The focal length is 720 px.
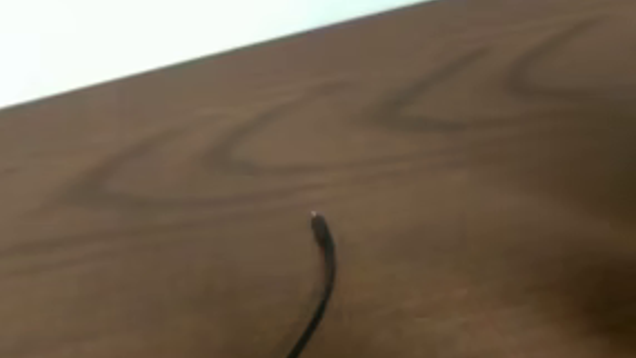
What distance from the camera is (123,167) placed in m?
0.483

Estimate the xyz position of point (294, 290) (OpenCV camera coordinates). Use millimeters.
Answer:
(-13, 63, 405)

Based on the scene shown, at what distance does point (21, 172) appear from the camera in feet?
1.610

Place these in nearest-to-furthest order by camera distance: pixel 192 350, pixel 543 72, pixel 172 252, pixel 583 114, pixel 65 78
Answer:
pixel 192 350 < pixel 172 252 < pixel 583 114 < pixel 543 72 < pixel 65 78

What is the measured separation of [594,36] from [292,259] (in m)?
0.276

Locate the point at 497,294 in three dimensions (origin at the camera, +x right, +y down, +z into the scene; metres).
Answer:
(0.097, 0.063, 0.389)

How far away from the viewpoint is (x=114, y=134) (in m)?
0.504

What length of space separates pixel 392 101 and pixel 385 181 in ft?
0.233

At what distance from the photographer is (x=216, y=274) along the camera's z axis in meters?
0.418

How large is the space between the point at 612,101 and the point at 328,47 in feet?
0.663

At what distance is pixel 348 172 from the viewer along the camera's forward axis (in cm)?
45.9

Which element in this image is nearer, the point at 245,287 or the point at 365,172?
the point at 245,287

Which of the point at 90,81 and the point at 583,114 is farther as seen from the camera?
the point at 90,81

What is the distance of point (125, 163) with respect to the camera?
48.5 centimetres

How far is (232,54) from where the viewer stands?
0.546m

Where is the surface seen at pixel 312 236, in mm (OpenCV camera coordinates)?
(-3, 35, 429)

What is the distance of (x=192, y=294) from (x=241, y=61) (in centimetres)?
20.1

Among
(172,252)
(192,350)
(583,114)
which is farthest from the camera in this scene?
(583,114)

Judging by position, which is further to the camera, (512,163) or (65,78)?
(65,78)

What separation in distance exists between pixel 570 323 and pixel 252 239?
0.186 m

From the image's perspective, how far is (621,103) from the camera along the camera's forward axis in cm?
47.2

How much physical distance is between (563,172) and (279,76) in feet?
0.685

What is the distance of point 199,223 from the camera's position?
44.5cm
